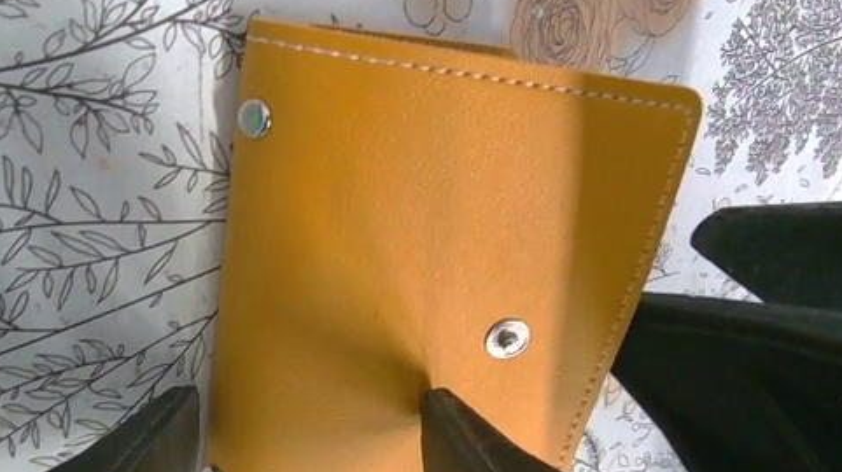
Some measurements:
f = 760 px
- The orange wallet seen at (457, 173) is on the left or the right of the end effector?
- That's right.
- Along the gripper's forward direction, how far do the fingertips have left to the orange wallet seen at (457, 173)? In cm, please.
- Approximately 1.8 cm.
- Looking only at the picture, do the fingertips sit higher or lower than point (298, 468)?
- The fingertips are higher in the picture.
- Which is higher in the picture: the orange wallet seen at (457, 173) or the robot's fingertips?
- In the picture, the orange wallet seen at (457, 173) appears higher than the robot's fingertips.
